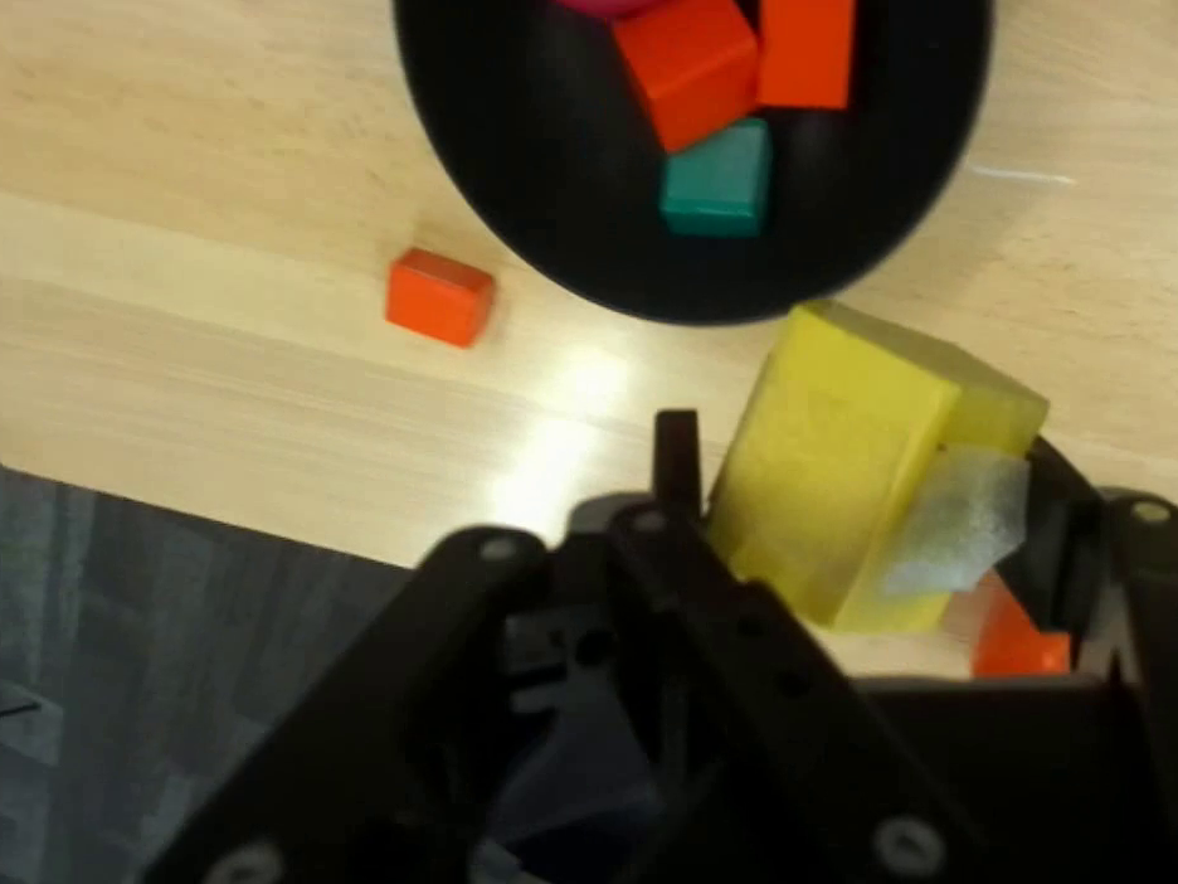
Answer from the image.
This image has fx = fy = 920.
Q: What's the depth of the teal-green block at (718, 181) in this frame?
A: Depth: 311 mm.
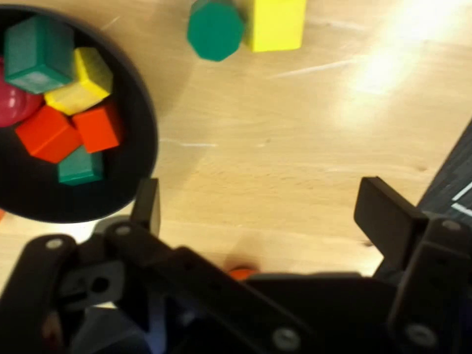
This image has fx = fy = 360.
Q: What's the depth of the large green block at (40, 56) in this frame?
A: Depth: 236 mm.
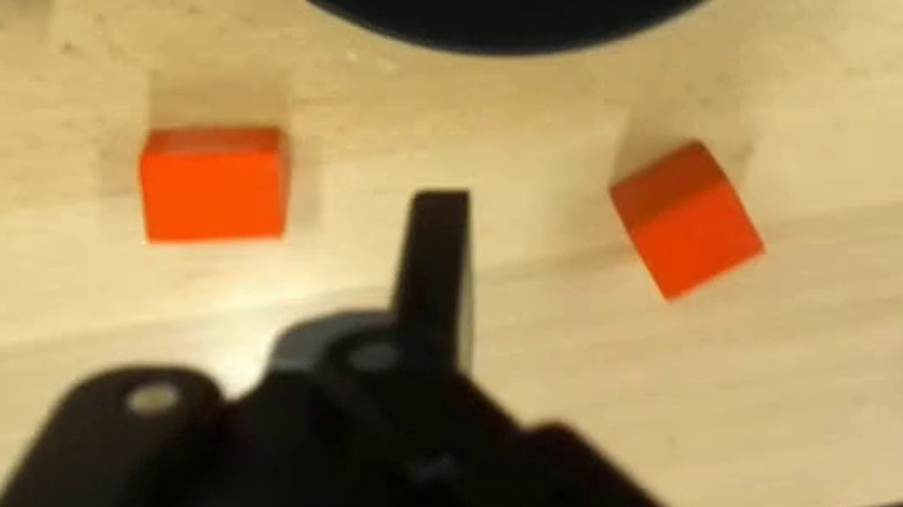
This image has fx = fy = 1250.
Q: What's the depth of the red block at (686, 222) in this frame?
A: Depth: 354 mm.
